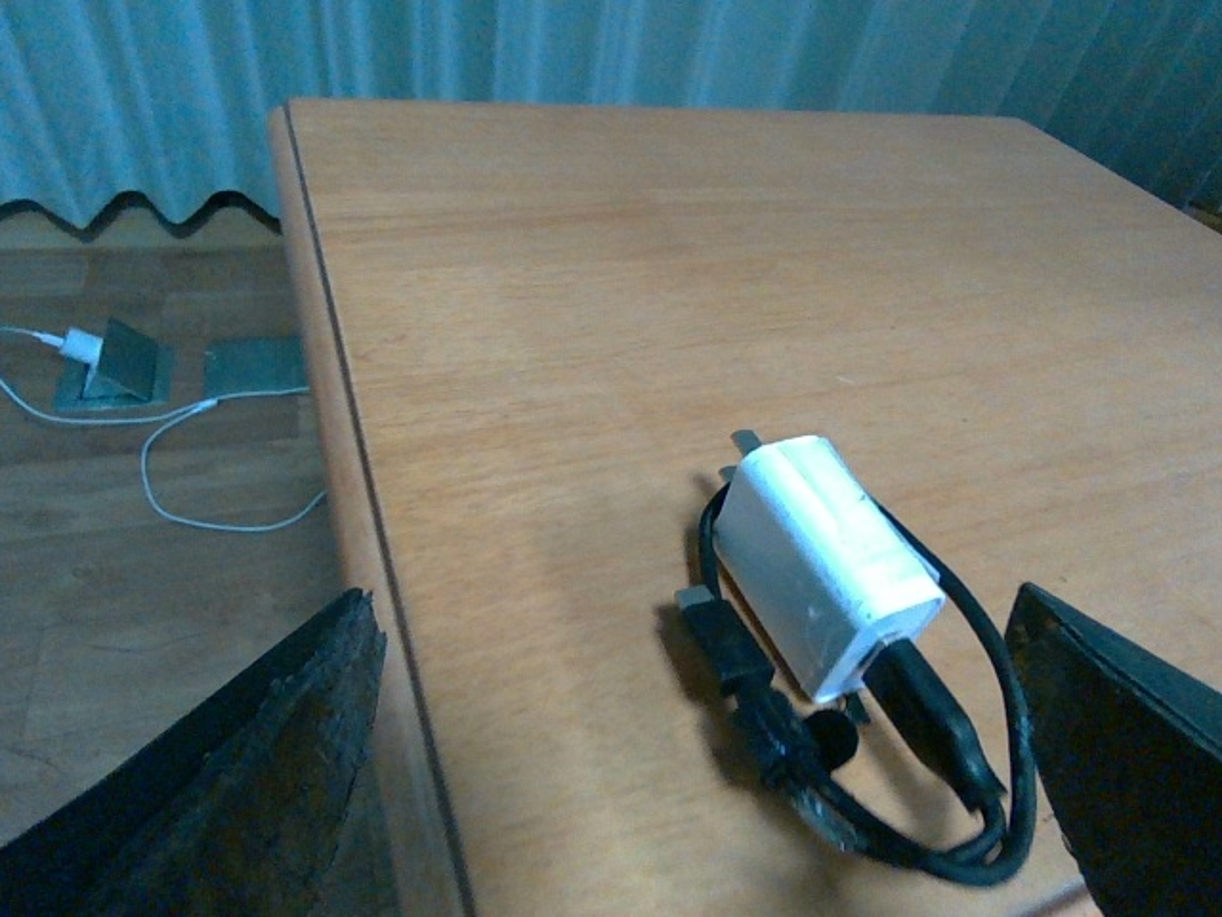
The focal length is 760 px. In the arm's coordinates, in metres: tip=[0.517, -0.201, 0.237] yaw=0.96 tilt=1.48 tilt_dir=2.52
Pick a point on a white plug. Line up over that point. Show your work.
White plug: at (825, 572)
Going straight down, the gripper lands at: (606, 875)
Error right in the image ≈ 0.040 m
Error up in the image ≈ 0.045 m
Image right, in the arm's axes = (cos(yaw), sin(yaw)) = (cos(0.96), sin(0.96)) = (0.574, 0.819)
Image up, in the arm's axes = (-sin(yaw), cos(yaw)) = (-0.819, 0.574)
Move = error right × image right + error up × image up = 0.040 × (0.574, 0.819) + 0.045 × (-0.819, 0.574) = (-0.014, 0.059) m
New position = tip + move = (0.517, -0.201) + (-0.014, 0.059) = (0.503, -0.142) m
Distance to move = √((-0.014)² + 0.059²) = 0.061 m
Lined up to begin with (within 0.02 m)? 0.061 ≥ 0.02, so no
